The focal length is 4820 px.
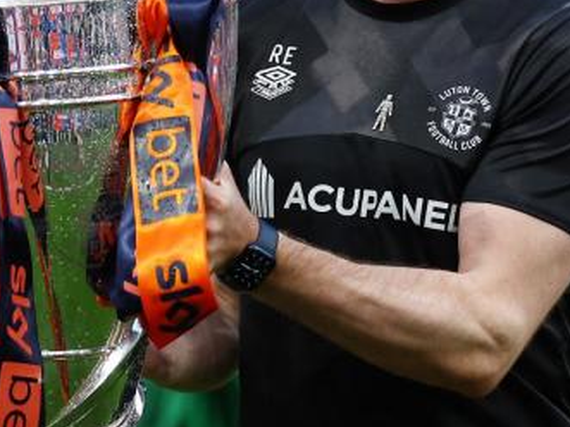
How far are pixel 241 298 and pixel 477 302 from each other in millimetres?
729

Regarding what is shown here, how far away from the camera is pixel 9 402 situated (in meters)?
5.04

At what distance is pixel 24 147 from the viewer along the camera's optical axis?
486 centimetres

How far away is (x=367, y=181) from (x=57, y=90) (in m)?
0.66

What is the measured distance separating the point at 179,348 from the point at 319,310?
814 millimetres

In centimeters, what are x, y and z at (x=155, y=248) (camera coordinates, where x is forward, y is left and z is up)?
(451, 12, -3)

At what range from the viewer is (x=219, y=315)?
19.0ft

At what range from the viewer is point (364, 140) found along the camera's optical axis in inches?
213

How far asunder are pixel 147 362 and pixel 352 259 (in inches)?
12.0

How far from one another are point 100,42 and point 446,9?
0.76m

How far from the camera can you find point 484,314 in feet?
16.6

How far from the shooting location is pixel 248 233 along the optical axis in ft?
15.3

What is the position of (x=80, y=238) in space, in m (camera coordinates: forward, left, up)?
(4.87, 0.21, -0.03)

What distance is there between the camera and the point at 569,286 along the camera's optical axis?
5465 mm

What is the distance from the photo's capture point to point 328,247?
5399mm

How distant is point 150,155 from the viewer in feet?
15.2

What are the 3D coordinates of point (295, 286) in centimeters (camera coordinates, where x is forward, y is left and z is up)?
(479, -1, -7)

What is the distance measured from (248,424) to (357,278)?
0.76m
